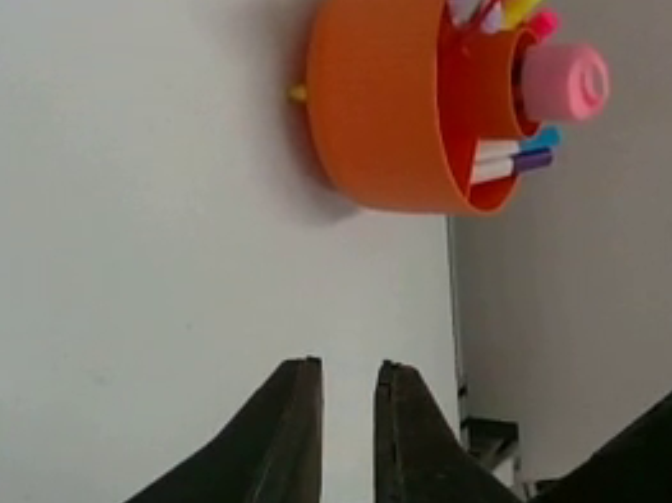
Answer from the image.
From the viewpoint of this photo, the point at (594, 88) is 54 centimeters away.
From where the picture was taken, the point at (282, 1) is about 56 centimeters away.
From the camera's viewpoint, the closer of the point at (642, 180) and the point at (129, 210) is the point at (129, 210).
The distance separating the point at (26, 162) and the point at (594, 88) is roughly 30 centimeters.
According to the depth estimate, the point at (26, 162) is 40 centimeters from the camera.
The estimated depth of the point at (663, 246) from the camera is 78 centimeters.
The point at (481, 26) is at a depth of 51 centimeters.
